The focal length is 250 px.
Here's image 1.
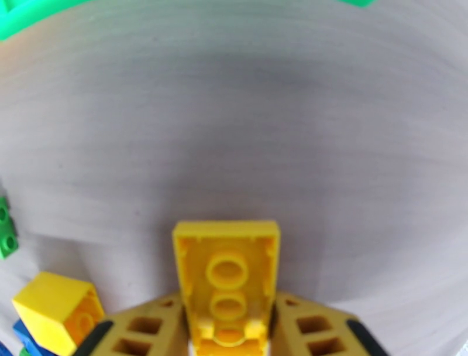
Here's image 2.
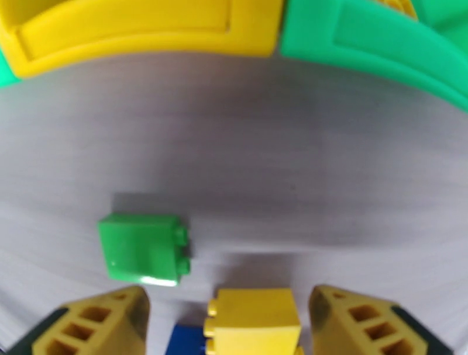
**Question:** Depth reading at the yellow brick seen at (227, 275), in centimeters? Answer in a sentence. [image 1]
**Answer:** Seen from the camera, the yellow brick seen at (227, 275) lies at a depth of 7 centimetres.

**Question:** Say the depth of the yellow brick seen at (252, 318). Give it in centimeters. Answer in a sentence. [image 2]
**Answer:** The yellow brick seen at (252, 318) appears at a camera distance of 10 centimetres.

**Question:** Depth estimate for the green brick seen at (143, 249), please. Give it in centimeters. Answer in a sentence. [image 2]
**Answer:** Looking through the camera, the green brick seen at (143, 249) is about 10 centimetres away.

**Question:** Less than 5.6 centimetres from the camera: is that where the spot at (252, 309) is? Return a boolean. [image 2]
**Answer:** false

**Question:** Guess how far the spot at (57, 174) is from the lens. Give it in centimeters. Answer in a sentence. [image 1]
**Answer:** The estimated depth of the spot at (57, 174) from the camera is 8 centimetres.

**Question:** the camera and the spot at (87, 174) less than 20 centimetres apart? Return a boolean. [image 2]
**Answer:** true

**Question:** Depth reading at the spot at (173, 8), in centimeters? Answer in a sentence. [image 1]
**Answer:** The estimated depth of the spot at (173, 8) from the camera is 7 centimetres.

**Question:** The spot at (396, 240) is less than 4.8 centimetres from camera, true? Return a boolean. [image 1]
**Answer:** false

